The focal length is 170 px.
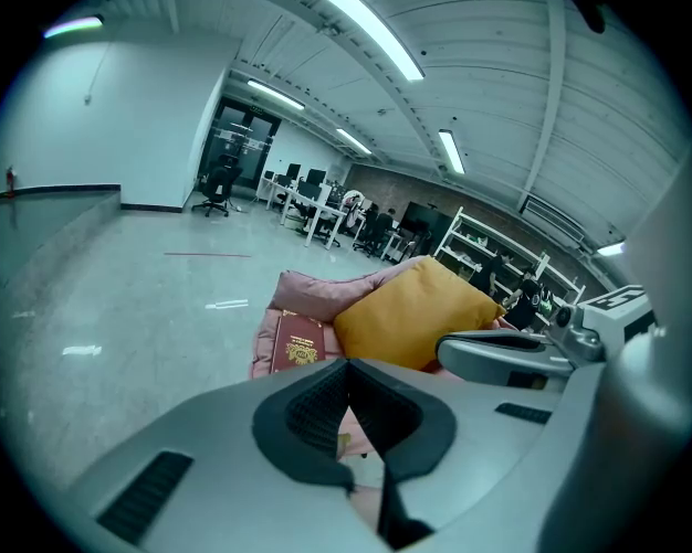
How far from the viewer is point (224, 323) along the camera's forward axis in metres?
0.931

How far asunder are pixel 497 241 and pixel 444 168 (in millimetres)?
1930

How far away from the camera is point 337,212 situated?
2715 millimetres

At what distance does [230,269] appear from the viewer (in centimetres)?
140.7

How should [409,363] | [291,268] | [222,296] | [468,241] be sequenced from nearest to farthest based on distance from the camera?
1. [409,363]
2. [222,296]
3. [291,268]
4. [468,241]

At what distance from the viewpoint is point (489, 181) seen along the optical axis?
261.6 cm

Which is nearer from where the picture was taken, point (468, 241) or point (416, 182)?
point (468, 241)

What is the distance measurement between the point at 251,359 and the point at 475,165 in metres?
4.383

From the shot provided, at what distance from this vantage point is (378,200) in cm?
490.4

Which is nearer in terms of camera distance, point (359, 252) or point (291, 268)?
point (291, 268)

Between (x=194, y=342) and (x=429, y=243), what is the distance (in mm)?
3322

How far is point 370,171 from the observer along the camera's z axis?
502.4cm

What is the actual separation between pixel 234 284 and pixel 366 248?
340.8 centimetres

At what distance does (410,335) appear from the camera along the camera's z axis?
45.1 cm

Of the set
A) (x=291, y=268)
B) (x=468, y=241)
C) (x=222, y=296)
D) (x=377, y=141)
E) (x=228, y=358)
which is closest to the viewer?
(x=228, y=358)

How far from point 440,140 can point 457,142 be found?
1.138ft

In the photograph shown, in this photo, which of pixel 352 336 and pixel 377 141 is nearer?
pixel 352 336

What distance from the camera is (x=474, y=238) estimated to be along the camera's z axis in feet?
9.613

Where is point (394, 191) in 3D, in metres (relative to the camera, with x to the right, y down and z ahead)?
(1.434, -2.547, 4.577)

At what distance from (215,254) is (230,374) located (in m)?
1.343

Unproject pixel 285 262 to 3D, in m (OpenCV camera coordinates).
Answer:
(-0.758, -0.182, 2.024)

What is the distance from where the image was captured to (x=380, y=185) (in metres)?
4.826

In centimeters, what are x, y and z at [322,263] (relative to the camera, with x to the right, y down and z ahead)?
(-35.5, -19.9, 246.4)
